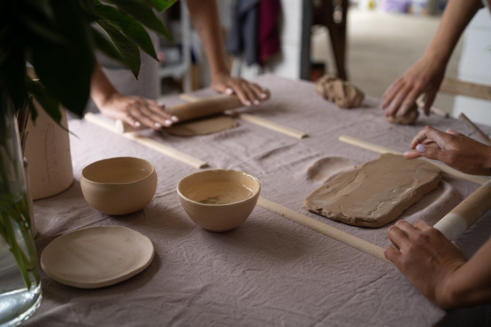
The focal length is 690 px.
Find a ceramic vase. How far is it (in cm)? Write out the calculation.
Position in the image: (48, 154)
Edge pixels: (34, 100), (50, 195)
Apparent size = √((50 − 34)² + (195 − 100)²) = 96 px
Real size ≈ 17.1 cm
Depth = focal length × real size ÷ apparent size = 690 × 17.1 ÷ 96 = 122.9 cm
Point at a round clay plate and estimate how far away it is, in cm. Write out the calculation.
Position in the image: (96, 256)
Edge pixels: (41, 263), (154, 249)
Apparent size = √((154 − 41)² + (263 − 249)²) = 114 px
Real size ≈ 17.5 cm
Depth = focal length × real size ÷ apparent size = 690 × 17.5 ÷ 114 = 105.9 cm
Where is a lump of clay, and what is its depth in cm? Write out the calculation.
Position in the image: (375, 191)
Edge pixels: (306, 208), (440, 172)
Apparent size = √((440 − 306)² + (208 − 172)²) = 139 px
Real size ≈ 25.0 cm
Depth = focal length × real size ÷ apparent size = 690 × 25.0 ÷ 139 = 124.1 cm
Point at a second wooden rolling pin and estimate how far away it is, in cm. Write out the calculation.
Position in the image: (192, 110)
Edge pixels: (117, 127), (267, 93)
Apparent size = √((267 − 117)² + (127 − 93)²) = 154 px
Real size ≈ 36.0 cm
Depth = focal length × real size ÷ apparent size = 690 × 36.0 ÷ 154 = 161.3 cm
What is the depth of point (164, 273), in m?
1.035
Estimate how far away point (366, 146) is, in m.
1.465
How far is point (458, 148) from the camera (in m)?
1.258
